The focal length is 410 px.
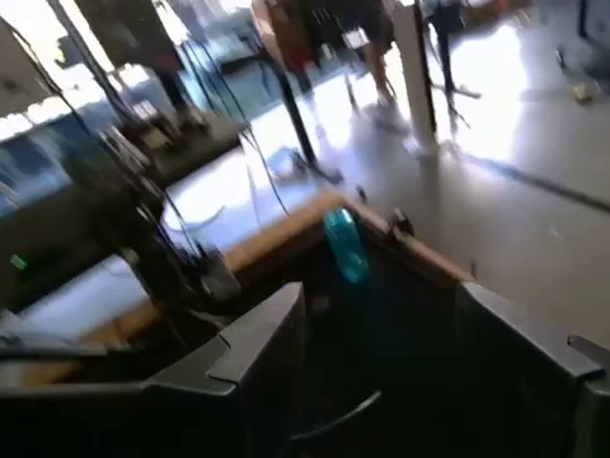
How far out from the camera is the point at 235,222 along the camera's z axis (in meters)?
2.771

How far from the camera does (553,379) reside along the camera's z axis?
0.061 m

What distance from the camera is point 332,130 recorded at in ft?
11.490

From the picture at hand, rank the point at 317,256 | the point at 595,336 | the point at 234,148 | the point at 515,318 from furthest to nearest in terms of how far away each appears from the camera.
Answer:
1. the point at 595,336
2. the point at 234,148
3. the point at 317,256
4. the point at 515,318

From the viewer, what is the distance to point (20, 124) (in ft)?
9.743

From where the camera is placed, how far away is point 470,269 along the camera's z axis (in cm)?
184.5

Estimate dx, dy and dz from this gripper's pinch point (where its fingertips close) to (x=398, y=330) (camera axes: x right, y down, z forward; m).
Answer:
(0.131, 0.146, 0.555)

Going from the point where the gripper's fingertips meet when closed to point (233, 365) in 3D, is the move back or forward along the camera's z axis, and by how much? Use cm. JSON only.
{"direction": "back", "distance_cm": 4.3}

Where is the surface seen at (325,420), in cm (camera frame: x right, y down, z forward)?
(3.1, 27.2, 58.5)

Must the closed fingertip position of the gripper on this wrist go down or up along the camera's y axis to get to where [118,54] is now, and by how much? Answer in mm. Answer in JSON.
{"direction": "up", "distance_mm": 520}

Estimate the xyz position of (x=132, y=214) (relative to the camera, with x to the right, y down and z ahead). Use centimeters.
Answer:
(-20.3, -1.7, 51.7)

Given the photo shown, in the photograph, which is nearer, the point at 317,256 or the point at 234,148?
the point at 317,256

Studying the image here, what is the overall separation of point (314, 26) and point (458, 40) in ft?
8.772

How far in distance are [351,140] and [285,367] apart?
3.279 m

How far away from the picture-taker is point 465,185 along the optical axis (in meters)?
2.344

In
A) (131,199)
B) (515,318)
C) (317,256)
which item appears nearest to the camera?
(515,318)

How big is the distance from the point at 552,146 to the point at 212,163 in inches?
83.77

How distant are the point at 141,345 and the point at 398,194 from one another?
1.957 metres

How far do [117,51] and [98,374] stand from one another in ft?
2.967

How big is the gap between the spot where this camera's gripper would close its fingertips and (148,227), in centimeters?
46.3

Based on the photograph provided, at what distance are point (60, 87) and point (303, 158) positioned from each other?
1.710 meters

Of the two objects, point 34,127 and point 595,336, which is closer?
point 595,336

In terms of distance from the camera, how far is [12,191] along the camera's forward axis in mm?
3053

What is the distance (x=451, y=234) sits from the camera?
206.2 centimetres

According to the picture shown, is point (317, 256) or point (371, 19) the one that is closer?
point (317, 256)

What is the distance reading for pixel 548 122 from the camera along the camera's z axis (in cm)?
255.5

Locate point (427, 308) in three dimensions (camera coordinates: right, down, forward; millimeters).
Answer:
(207, 134, 675)
